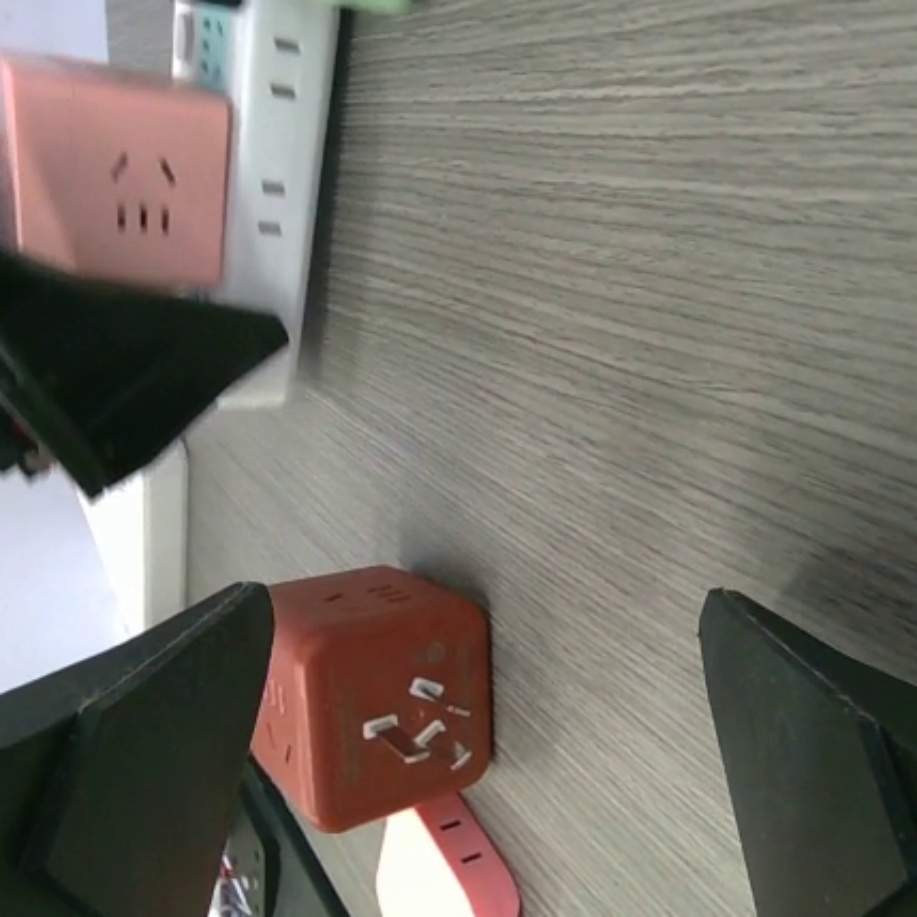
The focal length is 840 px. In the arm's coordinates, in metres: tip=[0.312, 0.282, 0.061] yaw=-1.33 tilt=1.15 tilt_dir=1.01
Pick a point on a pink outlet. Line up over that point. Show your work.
Pink outlet: pixel (105, 154)
Where the gripper would land: (674, 576)
Gap right in the picture ≈ -0.158 m
Gap up in the picture ≈ 0.105 m
Picture right, in the arm's axes = (cos(yaw), sin(yaw)) = (cos(-1.33), sin(-1.33)) = (0.238, -0.971)
Picture up, in the arm's axes = (-sin(yaw), cos(yaw)) = (0.971, 0.238)
Move = gap right × picture right + gap up × picture up = -0.158 × (0.238, -0.971) + 0.105 × (0.971, 0.238) = (0.064, 0.178) m
Target = tip + move = (0.312, 0.282) + (0.064, 0.178) = (0.376, 0.460) m
Distance to move = √(0.064² + 0.178²) = 0.189 m
Lined up to begin with (within 0.02 m)? 0.189 ≥ 0.02, so no
